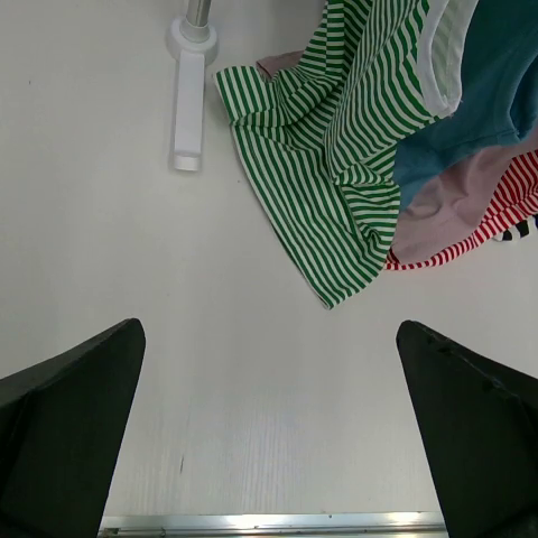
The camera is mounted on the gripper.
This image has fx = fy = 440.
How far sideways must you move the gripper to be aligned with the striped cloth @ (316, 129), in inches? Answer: Right by 1.7 inches
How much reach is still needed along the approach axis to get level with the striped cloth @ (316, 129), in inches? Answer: 15.1 inches
